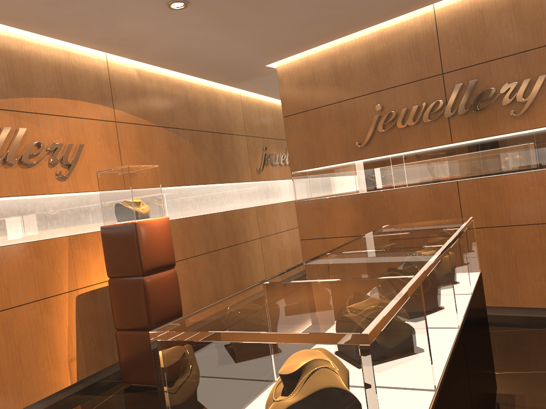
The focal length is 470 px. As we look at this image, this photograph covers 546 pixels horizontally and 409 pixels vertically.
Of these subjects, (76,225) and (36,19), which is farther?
(76,225)

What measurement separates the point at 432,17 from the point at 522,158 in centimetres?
177

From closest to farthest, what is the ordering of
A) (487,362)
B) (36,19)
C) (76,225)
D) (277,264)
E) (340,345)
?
(340,345) < (487,362) < (36,19) < (76,225) < (277,264)

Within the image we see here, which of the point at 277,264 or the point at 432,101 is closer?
the point at 432,101

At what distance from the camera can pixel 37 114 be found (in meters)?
4.32

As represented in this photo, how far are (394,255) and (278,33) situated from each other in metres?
3.82

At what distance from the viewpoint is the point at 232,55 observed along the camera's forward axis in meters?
5.68

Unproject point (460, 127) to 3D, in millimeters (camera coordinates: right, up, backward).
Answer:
(1969, 813, -4953)

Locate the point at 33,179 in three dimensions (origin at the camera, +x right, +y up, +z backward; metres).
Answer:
(-2.13, 0.22, -4.20)

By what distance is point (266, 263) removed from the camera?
303 inches

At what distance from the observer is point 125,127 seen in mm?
5267

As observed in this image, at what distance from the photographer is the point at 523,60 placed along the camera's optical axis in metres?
4.54

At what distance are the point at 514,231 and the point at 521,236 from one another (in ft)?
0.26

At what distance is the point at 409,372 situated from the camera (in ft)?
4.04

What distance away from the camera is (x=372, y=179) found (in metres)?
5.63

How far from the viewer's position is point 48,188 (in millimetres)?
4323

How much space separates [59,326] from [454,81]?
4558 mm

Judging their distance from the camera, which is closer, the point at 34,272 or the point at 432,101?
the point at 34,272

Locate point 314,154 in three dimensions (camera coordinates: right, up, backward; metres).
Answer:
(0.54, 0.64, -6.09)

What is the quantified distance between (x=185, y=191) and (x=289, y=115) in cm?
170

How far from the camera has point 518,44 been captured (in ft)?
14.9

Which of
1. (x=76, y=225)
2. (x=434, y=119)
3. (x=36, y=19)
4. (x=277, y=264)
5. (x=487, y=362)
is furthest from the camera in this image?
(x=277, y=264)

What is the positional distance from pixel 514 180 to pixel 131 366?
160 inches
